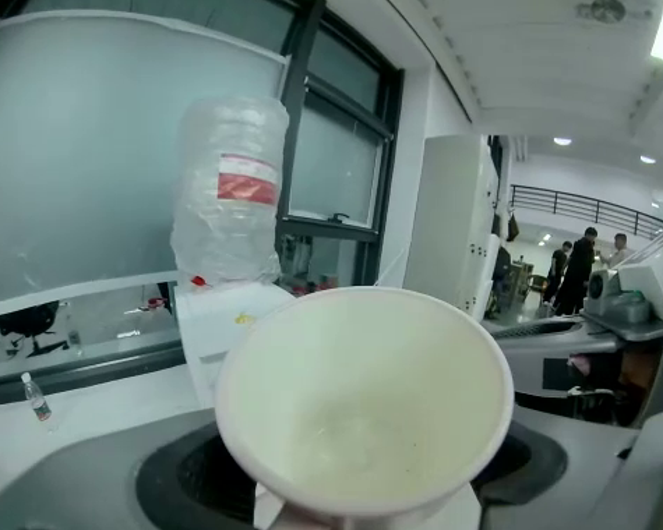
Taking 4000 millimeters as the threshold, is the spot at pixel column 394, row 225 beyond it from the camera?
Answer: nope
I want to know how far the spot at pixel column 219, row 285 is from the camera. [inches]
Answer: 19 inches
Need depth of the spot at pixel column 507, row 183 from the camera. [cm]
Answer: 476 centimeters
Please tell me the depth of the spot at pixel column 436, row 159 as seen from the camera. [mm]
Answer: 1324 millimeters
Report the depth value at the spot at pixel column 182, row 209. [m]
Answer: 0.43 meters
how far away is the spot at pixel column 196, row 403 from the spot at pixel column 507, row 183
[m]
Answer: 7.48 meters
